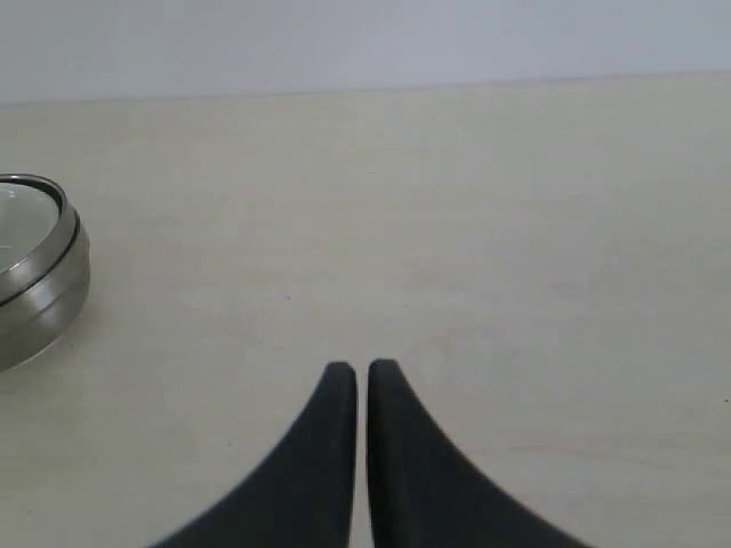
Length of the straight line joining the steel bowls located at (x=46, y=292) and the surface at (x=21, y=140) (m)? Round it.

0.38 m

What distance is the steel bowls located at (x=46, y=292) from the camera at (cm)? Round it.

33 cm

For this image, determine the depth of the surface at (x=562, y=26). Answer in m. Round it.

0.60 m

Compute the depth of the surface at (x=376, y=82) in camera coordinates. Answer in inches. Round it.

26 in

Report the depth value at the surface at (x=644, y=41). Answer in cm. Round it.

61 cm

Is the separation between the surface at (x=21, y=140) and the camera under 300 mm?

no

